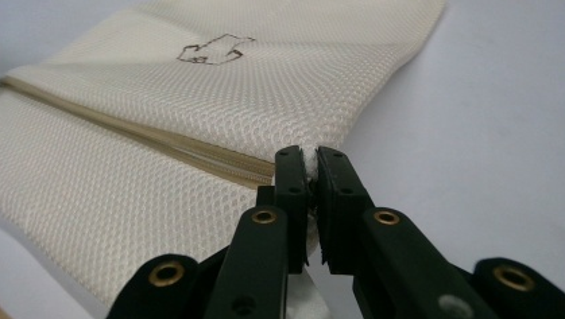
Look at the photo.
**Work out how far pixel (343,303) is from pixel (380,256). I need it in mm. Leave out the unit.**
86

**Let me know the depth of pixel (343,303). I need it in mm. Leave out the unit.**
133

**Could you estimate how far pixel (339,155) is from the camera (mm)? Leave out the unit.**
98

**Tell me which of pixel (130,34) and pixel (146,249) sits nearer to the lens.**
pixel (146,249)

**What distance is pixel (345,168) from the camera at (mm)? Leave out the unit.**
89

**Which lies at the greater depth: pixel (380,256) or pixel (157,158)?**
pixel (157,158)

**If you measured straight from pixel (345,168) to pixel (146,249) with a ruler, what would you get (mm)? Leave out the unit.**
79

